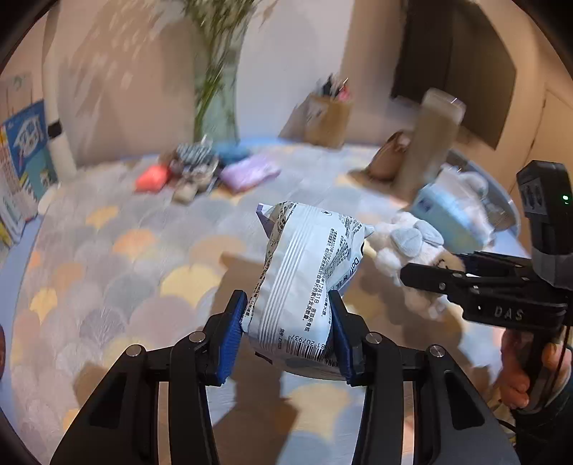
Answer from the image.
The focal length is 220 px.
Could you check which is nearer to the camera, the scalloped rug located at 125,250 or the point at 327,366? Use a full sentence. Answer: In this photo, of the scalloped rug located at 125,250 and the point at 327,366, the one closer to the camera is the point at 327,366.
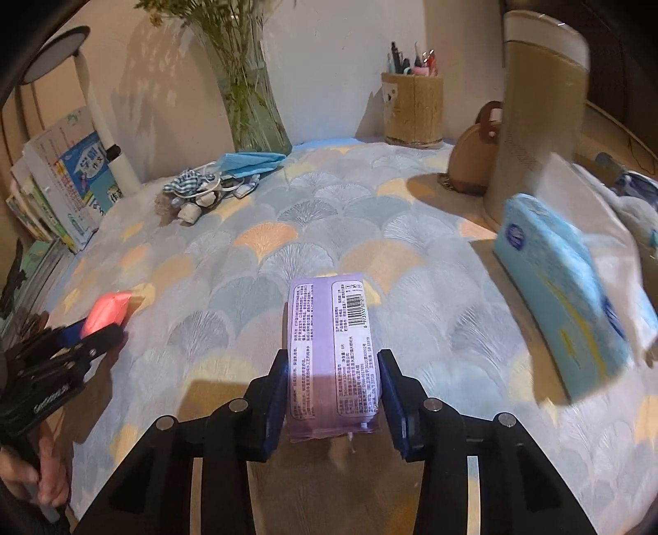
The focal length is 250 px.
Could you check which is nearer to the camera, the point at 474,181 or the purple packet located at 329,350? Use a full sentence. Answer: In this photo, of the point at 474,181 and the purple packet located at 329,350, the one closer to the camera is the purple packet located at 329,350.
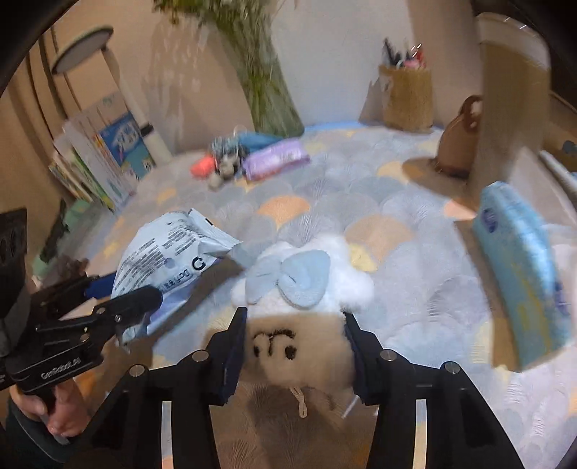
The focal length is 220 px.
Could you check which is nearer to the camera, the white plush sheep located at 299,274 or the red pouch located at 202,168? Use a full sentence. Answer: In this photo, of the white plush sheep located at 299,274 and the red pouch located at 202,168, the one closer to the camera is the white plush sheep.
